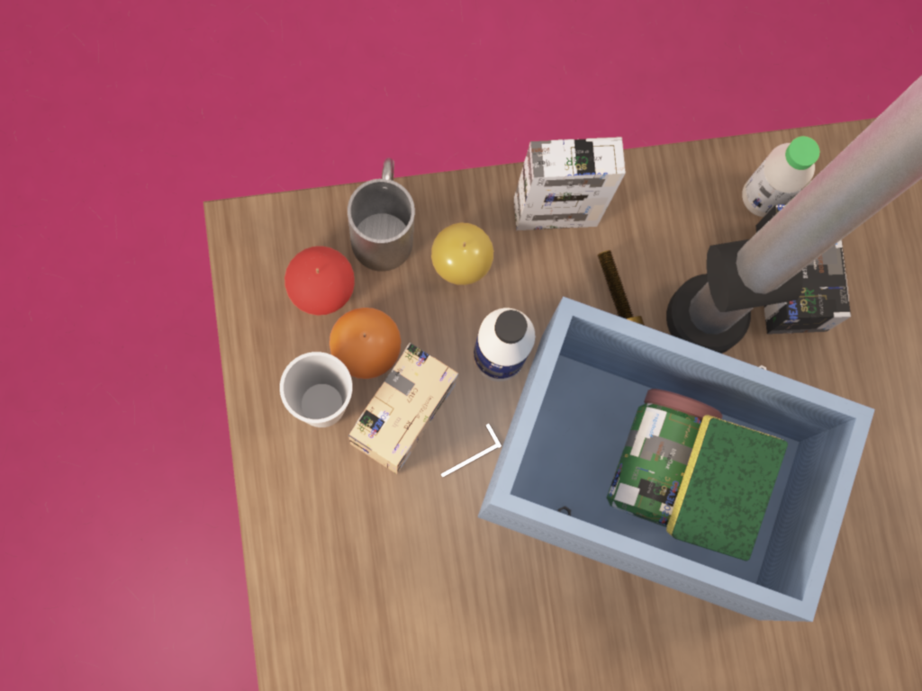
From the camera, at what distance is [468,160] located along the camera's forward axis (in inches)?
90.58

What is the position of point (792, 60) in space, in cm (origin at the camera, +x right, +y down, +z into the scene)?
(61.5, -52.8, 237.3)

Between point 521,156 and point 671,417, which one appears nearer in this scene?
point 671,417

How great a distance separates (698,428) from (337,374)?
35.0 cm

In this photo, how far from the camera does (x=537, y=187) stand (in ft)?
3.99

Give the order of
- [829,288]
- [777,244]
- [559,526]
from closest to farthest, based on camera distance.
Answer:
[777,244], [559,526], [829,288]

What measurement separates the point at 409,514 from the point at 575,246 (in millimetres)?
331

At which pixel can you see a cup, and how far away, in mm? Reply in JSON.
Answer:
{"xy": [316, 389], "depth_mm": 1305}

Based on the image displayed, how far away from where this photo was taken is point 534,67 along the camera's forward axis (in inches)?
92.27

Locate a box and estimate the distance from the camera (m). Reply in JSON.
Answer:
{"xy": [568, 183], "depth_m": 1.210}

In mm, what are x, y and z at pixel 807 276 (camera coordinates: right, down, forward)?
(347, -69, 1284)

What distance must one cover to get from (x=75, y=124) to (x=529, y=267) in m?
1.24

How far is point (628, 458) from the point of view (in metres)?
1.20

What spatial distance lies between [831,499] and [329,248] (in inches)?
21.25

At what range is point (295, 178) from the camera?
2277 millimetres

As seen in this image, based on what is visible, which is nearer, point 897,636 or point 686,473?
point 686,473

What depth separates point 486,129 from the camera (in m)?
2.31

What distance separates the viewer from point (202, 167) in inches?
89.46

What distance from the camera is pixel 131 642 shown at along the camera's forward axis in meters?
2.10
